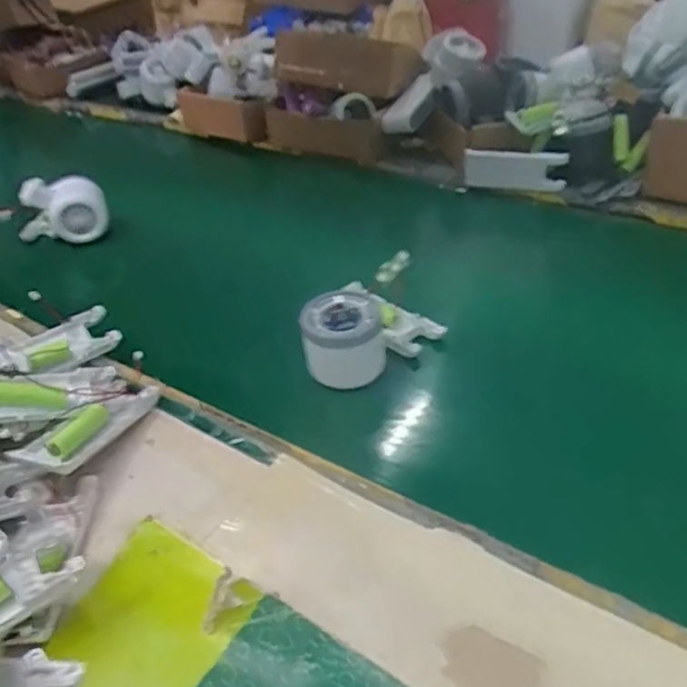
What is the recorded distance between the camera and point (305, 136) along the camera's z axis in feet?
2.756

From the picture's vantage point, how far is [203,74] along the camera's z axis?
1.000 meters

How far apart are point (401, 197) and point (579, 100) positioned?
0.250 metres

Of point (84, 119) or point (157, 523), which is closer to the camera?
point (157, 523)

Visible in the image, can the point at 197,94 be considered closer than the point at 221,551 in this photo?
No

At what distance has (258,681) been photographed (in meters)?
0.313

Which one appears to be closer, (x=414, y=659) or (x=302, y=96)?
(x=414, y=659)

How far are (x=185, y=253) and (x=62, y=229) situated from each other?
20.8 cm

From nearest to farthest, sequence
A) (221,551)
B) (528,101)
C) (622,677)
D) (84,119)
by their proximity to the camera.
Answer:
(622,677) → (221,551) → (528,101) → (84,119)

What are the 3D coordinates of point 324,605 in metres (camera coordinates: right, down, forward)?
(-0.010, 0.138, 0.343)

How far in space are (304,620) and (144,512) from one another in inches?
5.12

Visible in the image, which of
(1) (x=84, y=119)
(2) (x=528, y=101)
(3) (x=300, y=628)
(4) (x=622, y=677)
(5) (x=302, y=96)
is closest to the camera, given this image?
(4) (x=622, y=677)

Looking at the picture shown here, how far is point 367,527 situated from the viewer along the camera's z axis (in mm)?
376

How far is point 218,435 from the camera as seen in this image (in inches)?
17.50

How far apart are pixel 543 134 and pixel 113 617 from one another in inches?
24.18

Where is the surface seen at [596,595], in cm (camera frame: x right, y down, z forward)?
(13.1, 13.0, 33.5)

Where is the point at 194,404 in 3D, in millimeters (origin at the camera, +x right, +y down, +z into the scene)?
(-110, 45, 478)

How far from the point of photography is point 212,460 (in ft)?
1.398

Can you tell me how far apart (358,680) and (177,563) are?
0.409 feet

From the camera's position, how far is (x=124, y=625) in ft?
1.128

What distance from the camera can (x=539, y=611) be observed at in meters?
0.326

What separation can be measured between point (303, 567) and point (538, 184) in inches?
19.75

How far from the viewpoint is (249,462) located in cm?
42.3
